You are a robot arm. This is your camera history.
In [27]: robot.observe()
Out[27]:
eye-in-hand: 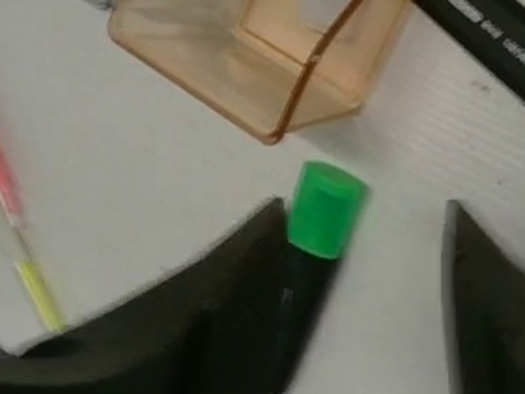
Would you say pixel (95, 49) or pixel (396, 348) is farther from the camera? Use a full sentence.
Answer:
Of pixel (95, 49) and pixel (396, 348), the one with the larger depth is pixel (95, 49).
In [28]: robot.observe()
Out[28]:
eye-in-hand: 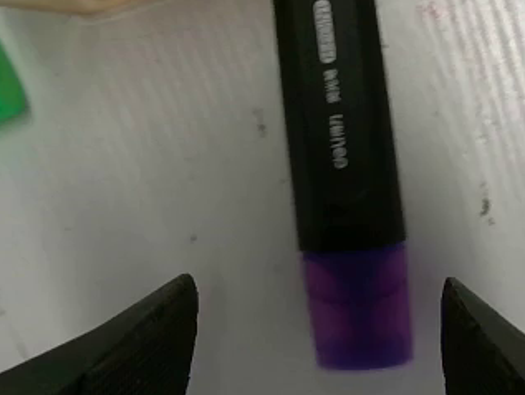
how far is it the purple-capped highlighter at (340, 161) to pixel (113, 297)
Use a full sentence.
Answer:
The distance of the purple-capped highlighter at (340, 161) from pixel (113, 297) is about 7.8 centimeters.
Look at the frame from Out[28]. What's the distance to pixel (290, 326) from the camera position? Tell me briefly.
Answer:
Looking through the camera, pixel (290, 326) is about 17.9 centimeters away.
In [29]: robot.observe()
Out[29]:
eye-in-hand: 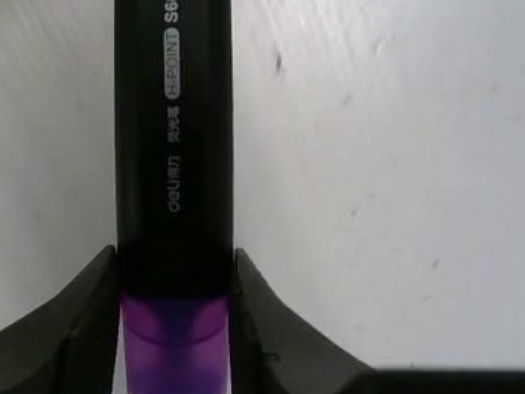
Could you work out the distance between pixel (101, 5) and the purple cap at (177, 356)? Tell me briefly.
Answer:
Pixel (101, 5) and the purple cap at (177, 356) are 14.5 centimeters apart.
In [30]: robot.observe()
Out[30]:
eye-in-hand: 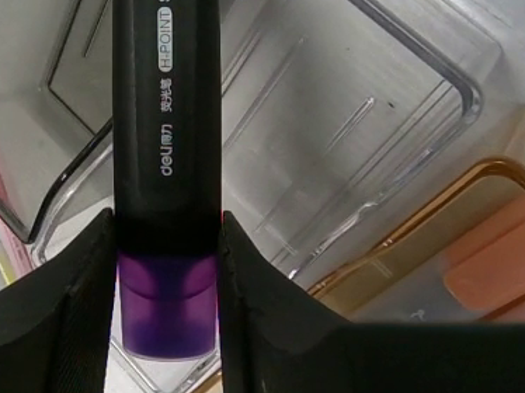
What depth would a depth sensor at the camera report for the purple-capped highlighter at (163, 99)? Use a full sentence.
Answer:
Looking through the camera, the purple-capped highlighter at (163, 99) is about 12.5 centimeters away.
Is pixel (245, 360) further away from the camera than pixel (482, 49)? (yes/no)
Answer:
No
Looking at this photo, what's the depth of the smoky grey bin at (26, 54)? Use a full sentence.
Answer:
Relative to the camera, the smoky grey bin at (26, 54) sits at a depth of 24.5 centimeters.
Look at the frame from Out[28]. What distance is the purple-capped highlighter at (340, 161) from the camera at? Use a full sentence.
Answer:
The distance from the camera to the purple-capped highlighter at (340, 161) is 15.4 centimeters.
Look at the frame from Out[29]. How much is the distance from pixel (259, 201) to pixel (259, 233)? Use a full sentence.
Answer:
Measured point to point, pixel (259, 201) and pixel (259, 233) are 1.4 centimeters apart.
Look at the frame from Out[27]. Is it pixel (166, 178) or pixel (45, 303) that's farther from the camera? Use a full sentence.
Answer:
Between pixel (45, 303) and pixel (166, 178), the one that lies farther from the camera is pixel (45, 303).
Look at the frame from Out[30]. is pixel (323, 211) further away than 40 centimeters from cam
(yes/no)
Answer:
No
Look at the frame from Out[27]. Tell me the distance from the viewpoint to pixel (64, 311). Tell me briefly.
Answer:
Pixel (64, 311) has a depth from the camera of 40.4 centimeters.
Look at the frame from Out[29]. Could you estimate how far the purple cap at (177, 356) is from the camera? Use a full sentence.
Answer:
Seen from the camera, the purple cap at (177, 356) lies at a depth of 14.0 centimeters.
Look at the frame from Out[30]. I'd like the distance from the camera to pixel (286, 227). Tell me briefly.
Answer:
Pixel (286, 227) has a depth from the camera of 22.8 centimeters.
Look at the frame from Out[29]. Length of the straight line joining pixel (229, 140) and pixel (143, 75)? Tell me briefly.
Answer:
The 3D distance between pixel (229, 140) and pixel (143, 75) comes to 2.4 centimeters.
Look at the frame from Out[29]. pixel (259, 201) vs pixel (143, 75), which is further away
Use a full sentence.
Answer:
Between pixel (143, 75) and pixel (259, 201), the one that lies farther from the camera is pixel (259, 201).
